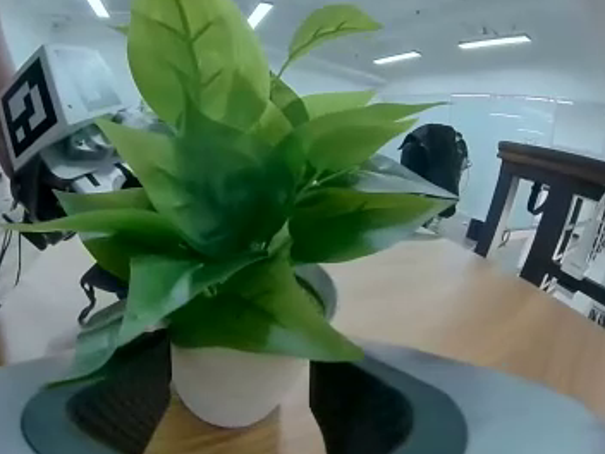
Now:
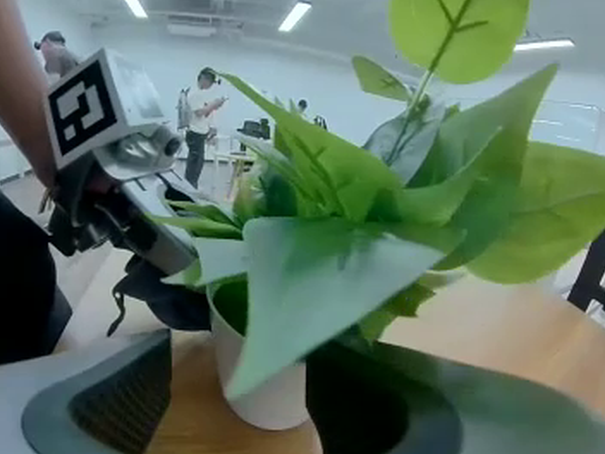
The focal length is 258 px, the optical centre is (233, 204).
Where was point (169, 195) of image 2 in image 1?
moved
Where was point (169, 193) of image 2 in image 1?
moved
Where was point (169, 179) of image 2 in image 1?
moved
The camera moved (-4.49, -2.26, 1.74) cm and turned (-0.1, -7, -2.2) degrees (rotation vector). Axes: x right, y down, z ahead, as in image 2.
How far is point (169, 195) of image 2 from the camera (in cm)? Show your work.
Match in image 1: it moved, so can't triangulate
Depth ≈ 22.0 cm
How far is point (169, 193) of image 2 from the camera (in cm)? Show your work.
Match in image 1: it moved, so can't triangulate
Depth ≈ 22.0 cm
